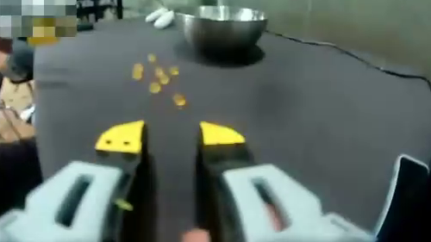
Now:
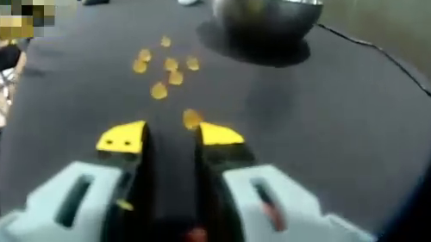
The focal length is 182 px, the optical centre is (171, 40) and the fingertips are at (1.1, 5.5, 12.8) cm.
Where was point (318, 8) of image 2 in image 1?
[264, 22]
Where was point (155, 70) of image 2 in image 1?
[148, 77]
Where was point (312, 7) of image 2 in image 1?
[260, 22]
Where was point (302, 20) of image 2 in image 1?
[253, 34]
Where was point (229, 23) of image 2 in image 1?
[198, 41]
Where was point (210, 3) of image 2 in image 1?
[182, 27]
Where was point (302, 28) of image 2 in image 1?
[253, 40]
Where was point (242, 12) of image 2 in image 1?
[206, 33]
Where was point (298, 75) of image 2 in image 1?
[259, 76]
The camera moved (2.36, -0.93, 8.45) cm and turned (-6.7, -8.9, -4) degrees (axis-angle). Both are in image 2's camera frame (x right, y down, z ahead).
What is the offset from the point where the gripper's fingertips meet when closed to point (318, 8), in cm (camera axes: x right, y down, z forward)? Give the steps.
Same point in image 1: (264, 22)
Lens distortion: too large to triangulate
Depth: about 16.6 cm
Right of the camera: about 17.9 cm
Down from the camera: about -3.9 cm
Offset = (right, down, depth) - fingertips = (17.9, -3.9, 16.6) - (1.1, 5.5, 12.8) = (16.8, -9.4, 3.8) cm
Between the fingers? no
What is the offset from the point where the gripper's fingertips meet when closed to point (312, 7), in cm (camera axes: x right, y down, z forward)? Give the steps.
Same point in image 1: (260, 22)
Lens distortion: too large to triangulate
Depth: about 16.1 cm
Right of the camera: about 16.2 cm
Down from the camera: about -3.8 cm
Offset = (right, down, depth) - fingertips = (16.2, -3.8, 16.1) - (1.1, 5.5, 12.8) = (15.1, -9.3, 3.3) cm
Between the fingers? no
